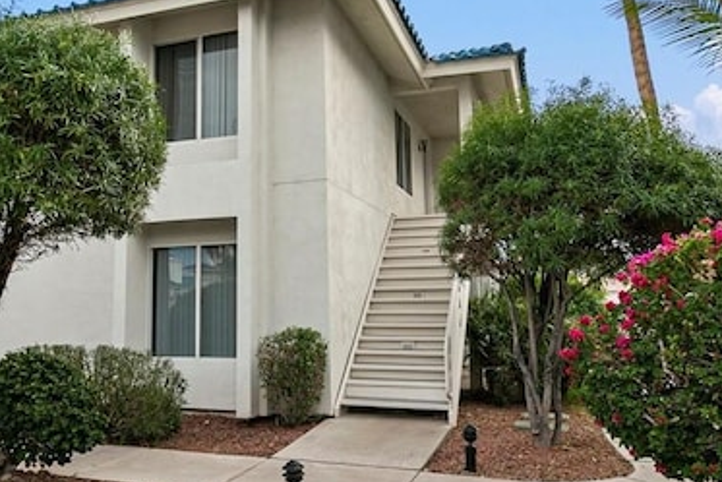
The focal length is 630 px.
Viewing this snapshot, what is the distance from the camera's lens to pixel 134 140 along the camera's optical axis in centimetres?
535

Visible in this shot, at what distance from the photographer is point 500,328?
440 inches

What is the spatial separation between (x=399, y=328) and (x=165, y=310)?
3.92m

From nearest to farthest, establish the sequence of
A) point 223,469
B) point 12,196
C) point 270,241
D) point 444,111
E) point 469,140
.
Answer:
1. point 12,196
2. point 223,469
3. point 469,140
4. point 270,241
5. point 444,111

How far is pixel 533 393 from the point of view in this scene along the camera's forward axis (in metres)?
7.93

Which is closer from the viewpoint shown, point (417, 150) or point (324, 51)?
point (324, 51)

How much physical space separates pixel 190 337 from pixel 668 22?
300 inches

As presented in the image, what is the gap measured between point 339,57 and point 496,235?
4795 millimetres

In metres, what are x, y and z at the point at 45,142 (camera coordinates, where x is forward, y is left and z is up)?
(4.87, 2.58, 0.81)

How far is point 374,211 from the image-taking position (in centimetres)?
1219

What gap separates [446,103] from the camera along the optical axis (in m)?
15.3

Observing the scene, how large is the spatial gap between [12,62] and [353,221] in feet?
22.2

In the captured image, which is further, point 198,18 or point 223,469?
point 198,18

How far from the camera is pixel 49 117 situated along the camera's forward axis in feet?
15.6

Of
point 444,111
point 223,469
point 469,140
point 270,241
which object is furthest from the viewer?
point 444,111

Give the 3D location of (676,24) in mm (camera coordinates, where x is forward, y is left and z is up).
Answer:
(4605, -2094, 1463)

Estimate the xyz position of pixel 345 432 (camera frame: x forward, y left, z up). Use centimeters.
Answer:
(843, 24, -254)

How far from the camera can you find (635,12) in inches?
189

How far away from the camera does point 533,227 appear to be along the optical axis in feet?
22.5

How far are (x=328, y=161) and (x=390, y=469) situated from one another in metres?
4.82

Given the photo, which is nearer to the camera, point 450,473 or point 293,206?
point 450,473

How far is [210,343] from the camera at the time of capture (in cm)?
968

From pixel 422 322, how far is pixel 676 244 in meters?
6.74
